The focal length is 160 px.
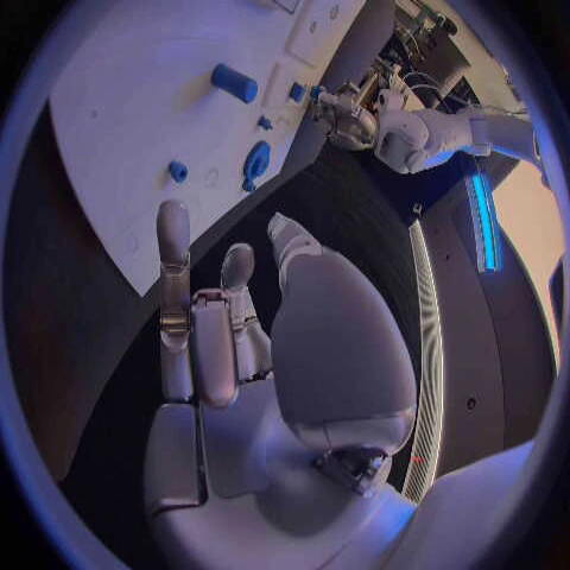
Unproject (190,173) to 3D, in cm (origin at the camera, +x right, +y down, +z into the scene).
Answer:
(-9.7, -9.5, 14.0)

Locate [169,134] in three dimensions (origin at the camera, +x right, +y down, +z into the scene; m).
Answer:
(-0.089, -0.095, 0.087)

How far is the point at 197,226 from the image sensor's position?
22.4cm

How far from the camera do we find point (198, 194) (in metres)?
0.18

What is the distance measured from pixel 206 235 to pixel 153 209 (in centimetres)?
17.1

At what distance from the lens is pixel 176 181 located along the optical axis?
0.11m

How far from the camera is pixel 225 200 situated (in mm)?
254

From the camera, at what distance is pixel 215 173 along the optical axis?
0.18m

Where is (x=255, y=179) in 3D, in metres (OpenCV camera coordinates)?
(-0.054, -0.178, 0.313)

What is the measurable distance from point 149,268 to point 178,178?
0.12m

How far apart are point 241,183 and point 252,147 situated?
64mm

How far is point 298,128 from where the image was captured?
31.1cm

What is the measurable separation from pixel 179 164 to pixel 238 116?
0.09m

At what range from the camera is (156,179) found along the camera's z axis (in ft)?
0.34

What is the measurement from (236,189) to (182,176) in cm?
16.7

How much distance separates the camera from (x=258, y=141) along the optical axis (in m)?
0.22

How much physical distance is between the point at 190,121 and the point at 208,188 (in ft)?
0.31

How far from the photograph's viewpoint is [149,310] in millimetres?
225
